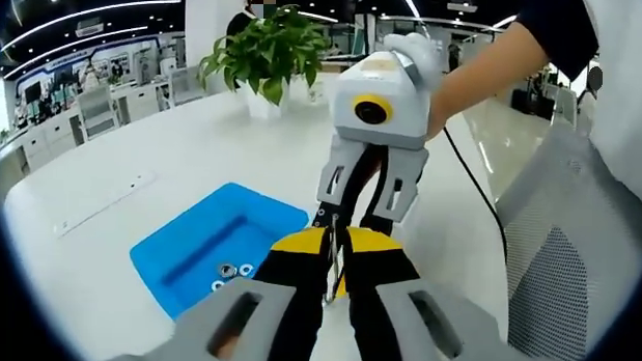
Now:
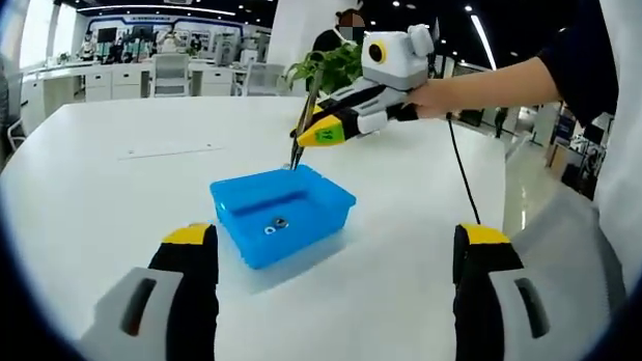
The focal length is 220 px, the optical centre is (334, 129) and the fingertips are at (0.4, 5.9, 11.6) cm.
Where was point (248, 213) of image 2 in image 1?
[184, 272]
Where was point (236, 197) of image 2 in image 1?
[163, 258]
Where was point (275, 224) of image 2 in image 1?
[221, 275]
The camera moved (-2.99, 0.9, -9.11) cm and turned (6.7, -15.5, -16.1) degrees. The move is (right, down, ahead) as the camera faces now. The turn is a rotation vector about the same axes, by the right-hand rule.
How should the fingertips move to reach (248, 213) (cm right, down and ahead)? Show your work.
Same point in image 1: (184, 272)
Lens distortion: too large to triangulate
Depth: about 28.3 cm
Right of the camera: about -12.4 cm
Down from the camera: about 12.1 cm
From the fingertips = (right, down, depth) - fingertips = (-12.4, 12.1, 28.3) - (0.4, 5.9, 11.6) = (-12.8, 6.2, 16.7) cm
Between the fingers? no
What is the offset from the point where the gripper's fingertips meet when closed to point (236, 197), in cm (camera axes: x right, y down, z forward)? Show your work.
Same point in image 1: (163, 258)
Lens distortion: too large to triangulate
Depth: about 27.9 cm
Right of the camera: about -13.8 cm
Down from the camera: about 9.7 cm
From the fingertips = (right, down, depth) - fingertips = (-13.8, 9.7, 27.9) - (0.4, 5.9, 11.6) = (-14.2, 3.8, 16.3) cm
Between the fingers? no
